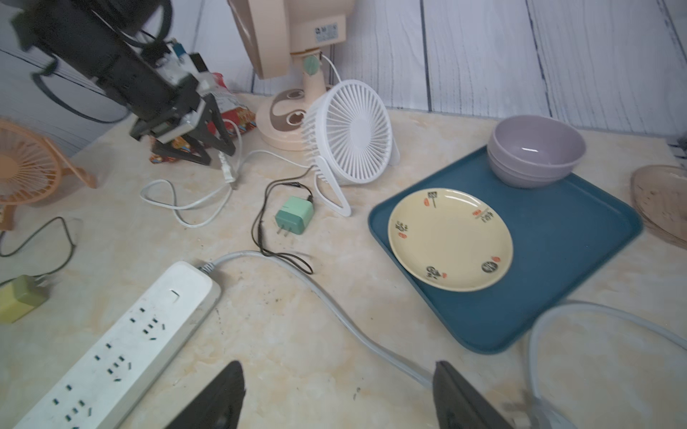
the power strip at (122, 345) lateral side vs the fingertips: left
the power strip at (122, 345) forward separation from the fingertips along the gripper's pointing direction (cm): 10.6
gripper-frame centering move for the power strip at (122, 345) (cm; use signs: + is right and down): [-22.8, 13.0]
